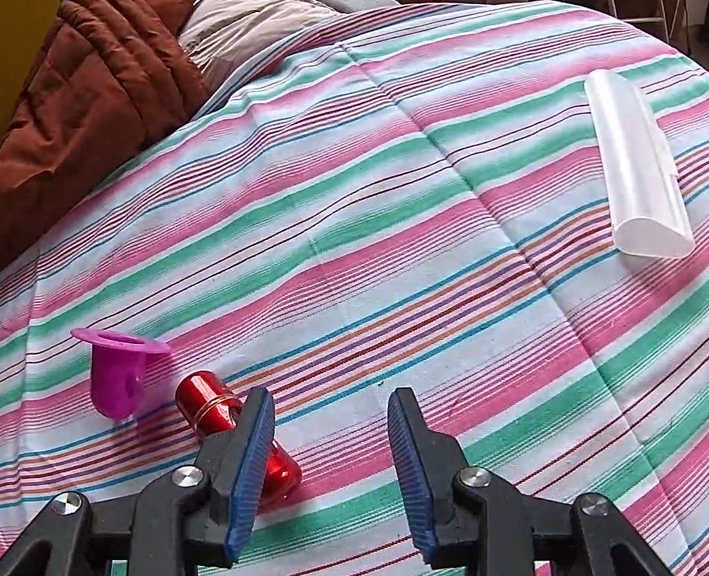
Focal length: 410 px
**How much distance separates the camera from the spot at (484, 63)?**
Around 297 mm

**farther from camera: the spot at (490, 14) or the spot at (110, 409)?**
The spot at (490, 14)

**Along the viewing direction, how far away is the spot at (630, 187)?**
Around 180 mm

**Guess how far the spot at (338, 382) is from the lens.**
Around 189 mm

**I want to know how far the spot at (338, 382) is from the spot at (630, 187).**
Around 186 mm

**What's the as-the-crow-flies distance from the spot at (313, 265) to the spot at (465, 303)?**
Around 84 mm

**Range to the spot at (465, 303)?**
Around 197 mm

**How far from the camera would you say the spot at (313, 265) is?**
Around 223 mm

